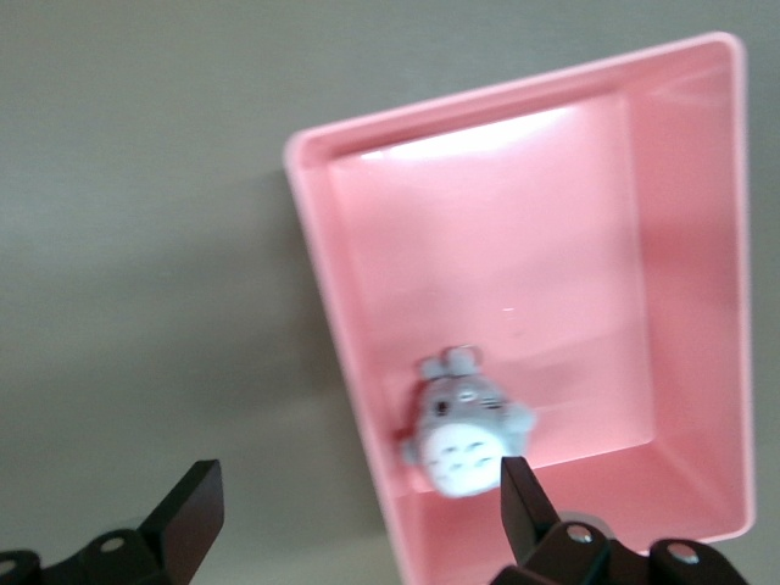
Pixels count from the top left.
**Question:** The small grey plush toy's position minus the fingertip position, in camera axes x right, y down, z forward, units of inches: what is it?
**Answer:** [2.6, 1.3, 6.6]

